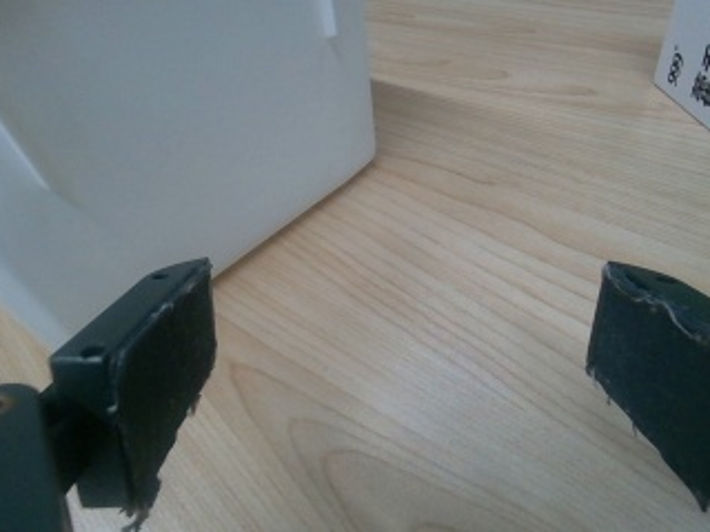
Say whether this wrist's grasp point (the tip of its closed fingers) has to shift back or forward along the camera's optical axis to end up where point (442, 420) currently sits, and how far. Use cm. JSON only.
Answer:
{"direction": "forward", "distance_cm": 2.2}

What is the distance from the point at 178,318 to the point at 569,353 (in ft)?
0.375

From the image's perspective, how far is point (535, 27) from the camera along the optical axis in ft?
1.039

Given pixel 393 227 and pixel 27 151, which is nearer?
pixel 27 151

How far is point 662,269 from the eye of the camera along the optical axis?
0.527 feet

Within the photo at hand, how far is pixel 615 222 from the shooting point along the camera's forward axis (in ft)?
0.588

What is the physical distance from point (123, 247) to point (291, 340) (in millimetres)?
60

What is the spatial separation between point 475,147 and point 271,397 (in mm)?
151

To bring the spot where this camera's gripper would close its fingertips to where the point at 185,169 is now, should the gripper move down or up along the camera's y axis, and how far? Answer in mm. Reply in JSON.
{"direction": "up", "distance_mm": 37}

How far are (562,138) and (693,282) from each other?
9.4 centimetres

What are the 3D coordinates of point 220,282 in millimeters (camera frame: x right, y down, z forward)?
(-52, 6, 187)

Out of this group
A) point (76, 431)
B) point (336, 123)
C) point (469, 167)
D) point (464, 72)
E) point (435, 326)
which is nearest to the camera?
point (76, 431)

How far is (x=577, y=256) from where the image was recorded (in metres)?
0.170

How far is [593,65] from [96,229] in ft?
0.874

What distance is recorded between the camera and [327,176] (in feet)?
0.663

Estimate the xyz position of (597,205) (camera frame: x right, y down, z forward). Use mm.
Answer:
(95, -24, 187)

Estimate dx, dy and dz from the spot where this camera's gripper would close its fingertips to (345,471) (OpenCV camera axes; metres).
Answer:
(-0.011, 0.048, 0.016)

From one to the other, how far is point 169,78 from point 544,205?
143mm

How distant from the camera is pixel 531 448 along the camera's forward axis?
0.125 meters

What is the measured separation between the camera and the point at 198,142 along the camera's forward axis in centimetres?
15.0

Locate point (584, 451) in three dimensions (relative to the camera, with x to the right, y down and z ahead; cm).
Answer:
(5.9, 4.7, 12.3)

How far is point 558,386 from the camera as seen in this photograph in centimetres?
13.6

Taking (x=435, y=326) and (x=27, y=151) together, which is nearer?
(x=27, y=151)

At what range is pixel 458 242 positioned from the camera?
0.603 feet

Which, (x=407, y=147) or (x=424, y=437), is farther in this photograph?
(x=407, y=147)

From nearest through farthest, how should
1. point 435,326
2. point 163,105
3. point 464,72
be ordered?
point 163,105
point 435,326
point 464,72

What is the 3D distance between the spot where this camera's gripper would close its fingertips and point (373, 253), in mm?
74
